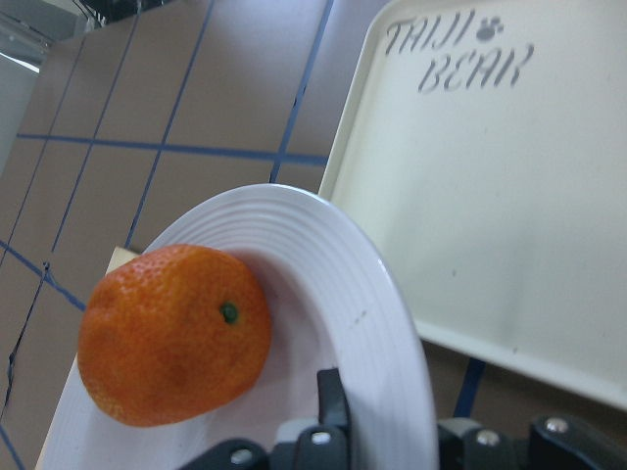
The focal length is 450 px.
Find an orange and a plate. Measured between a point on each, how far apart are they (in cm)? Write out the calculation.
Orange: at (174, 332), depth ≈ 16.0 cm
Plate: at (340, 313), depth ≈ 14.1 cm
Gap across the image ≈ 5.9 cm
Depth gap = 16.0 − 14.1 = 1.9 cm
Distance = √(gap across the image² + depth gap²) = √(5.9² + 1.9²) = 6.2 cm
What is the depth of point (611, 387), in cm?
23.5
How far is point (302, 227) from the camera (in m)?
0.163
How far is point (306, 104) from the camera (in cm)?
45.1
